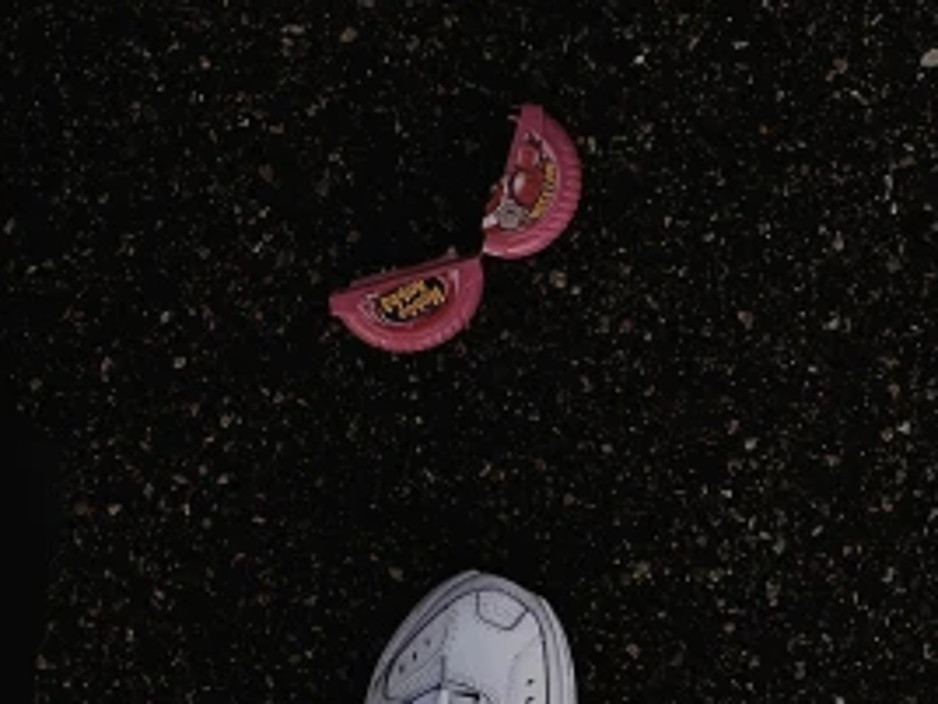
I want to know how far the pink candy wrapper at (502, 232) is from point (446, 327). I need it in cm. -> About 5.6 centimeters apart.
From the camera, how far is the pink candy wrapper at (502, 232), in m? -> The pink candy wrapper at (502, 232) sits about 1.067 meters away.
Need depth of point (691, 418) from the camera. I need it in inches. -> About 43.1 inches.
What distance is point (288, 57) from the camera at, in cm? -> I'd estimate 108.5 centimeters.
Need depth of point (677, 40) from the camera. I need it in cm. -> Its depth is about 108.1 centimeters.
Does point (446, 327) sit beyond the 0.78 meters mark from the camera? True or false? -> True.
